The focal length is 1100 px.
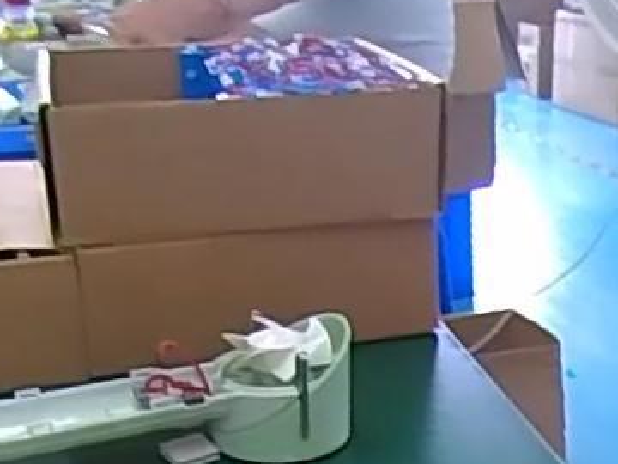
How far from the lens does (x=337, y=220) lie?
0.57 m

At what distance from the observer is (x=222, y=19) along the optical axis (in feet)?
4.60

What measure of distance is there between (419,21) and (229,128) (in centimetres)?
147.3

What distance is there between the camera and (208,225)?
0.56 m

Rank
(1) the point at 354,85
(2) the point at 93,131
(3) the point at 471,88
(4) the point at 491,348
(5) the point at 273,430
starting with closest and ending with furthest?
(5) the point at 273,430 < (2) the point at 93,131 < (1) the point at 354,85 < (4) the point at 491,348 < (3) the point at 471,88

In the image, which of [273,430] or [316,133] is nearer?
[273,430]

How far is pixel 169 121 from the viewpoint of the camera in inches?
21.06

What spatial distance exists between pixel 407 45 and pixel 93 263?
1.46 metres

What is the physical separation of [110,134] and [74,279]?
0.266 feet

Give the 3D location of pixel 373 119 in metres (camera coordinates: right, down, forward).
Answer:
(0.033, -0.057, 0.564)

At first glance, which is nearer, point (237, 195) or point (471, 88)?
point (237, 195)

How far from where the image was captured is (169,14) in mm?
1318

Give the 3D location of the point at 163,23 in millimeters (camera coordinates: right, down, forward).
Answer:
(-169, -242, 1306)

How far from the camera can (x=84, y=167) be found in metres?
0.53

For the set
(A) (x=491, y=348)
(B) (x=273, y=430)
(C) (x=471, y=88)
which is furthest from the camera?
(C) (x=471, y=88)

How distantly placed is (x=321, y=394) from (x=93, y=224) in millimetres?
151

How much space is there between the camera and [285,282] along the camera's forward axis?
59.6cm

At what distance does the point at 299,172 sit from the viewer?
56.3 centimetres

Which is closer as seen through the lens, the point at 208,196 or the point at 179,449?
the point at 179,449

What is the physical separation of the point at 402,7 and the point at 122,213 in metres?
1.45

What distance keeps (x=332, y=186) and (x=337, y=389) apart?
5.05 inches

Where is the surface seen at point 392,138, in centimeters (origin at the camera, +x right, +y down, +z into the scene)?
(4.3, -4.8, 56.9)

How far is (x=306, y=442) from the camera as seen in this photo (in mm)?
468
